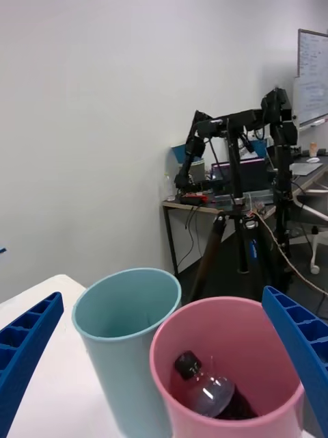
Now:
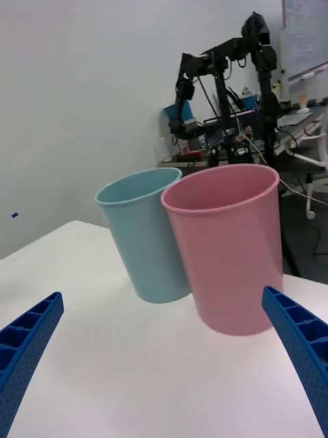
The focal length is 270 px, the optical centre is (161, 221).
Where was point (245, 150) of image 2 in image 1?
[255, 224]
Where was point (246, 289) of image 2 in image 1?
out of view
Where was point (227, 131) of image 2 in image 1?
[236, 200]
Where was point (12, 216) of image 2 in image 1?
[0, 252]
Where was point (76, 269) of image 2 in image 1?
[52, 354]
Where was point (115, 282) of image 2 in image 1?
[91, 389]
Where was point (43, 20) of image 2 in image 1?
[57, 56]
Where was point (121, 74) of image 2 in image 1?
[132, 112]
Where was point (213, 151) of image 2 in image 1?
[220, 218]
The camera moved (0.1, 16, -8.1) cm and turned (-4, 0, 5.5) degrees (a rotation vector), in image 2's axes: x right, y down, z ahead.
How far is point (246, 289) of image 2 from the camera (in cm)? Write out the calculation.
Same point in image 1: out of view, so can't triangulate
Depth by eye ≈ 36.4 cm
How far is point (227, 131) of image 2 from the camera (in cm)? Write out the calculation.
Same point in image 1: (236, 200)
Lens distortion: small
With the camera's turn undone = (236, 200) rotated by (4, 0, -5.5) degrees = (233, 174)
Shift in y = 174 − 131 = 43 px
Pixels from centre = 174 − 221 = -47 px
Depth = (focal length × move down − pixels from centre × move ahead) ÷ shift = (270 × 16 − (-47) × (-8.1)) ÷ 43 = (4320 − 380.7) ÷ 43 = 3939.3 ÷ 43 = 91.6 cm
